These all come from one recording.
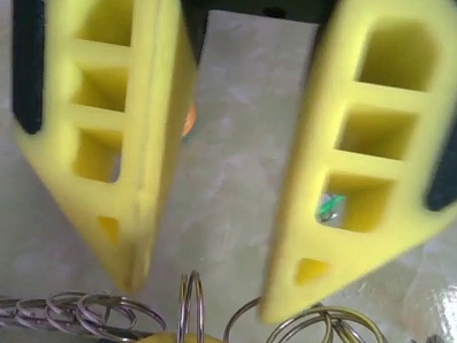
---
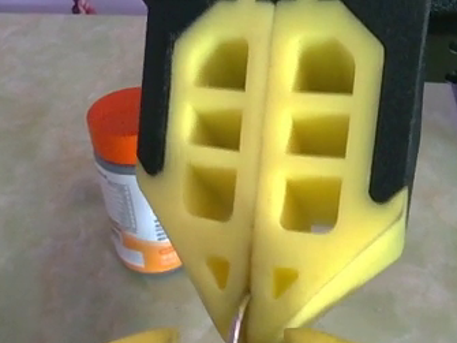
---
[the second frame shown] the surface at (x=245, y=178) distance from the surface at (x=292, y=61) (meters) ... 0.02
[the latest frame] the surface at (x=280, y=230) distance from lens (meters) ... 0.09
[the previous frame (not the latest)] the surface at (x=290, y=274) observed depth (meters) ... 0.08
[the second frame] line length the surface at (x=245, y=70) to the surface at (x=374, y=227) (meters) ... 0.04
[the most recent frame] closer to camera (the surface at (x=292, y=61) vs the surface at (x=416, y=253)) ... surface at (x=292, y=61)
